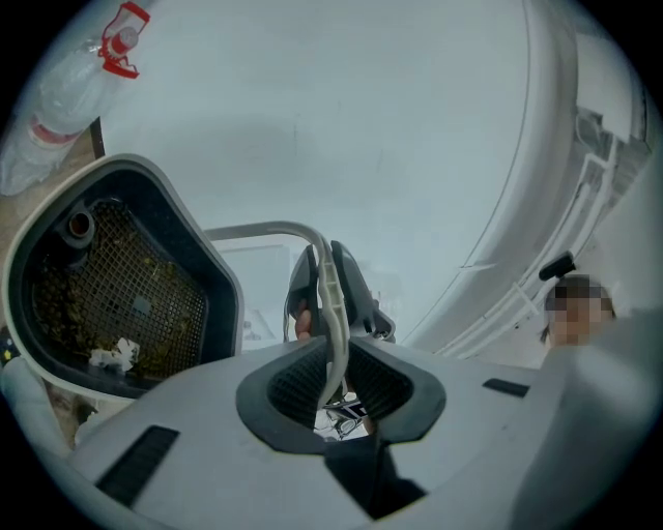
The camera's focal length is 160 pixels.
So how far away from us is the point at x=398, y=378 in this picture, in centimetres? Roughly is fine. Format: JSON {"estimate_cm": 6}
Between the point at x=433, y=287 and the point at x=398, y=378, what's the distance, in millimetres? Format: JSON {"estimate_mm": 651}
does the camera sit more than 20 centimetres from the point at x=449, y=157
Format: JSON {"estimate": true}
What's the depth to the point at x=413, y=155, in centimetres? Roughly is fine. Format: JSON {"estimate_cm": 34}
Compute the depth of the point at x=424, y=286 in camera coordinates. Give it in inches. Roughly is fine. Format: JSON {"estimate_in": 23}
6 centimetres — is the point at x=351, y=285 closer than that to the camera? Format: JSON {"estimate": false}
